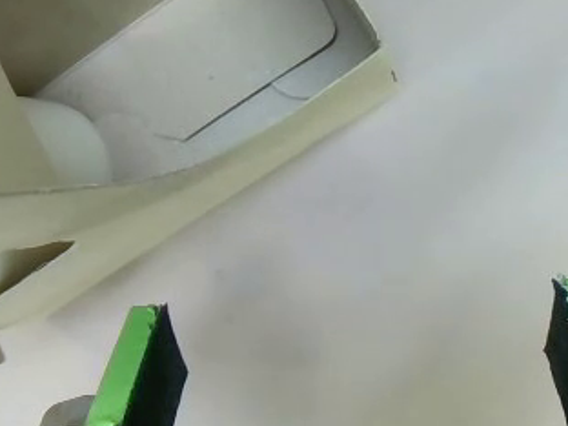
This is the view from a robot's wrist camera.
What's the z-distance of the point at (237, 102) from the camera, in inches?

9.9

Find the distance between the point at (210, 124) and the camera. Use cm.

25.4

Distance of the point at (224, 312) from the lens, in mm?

255

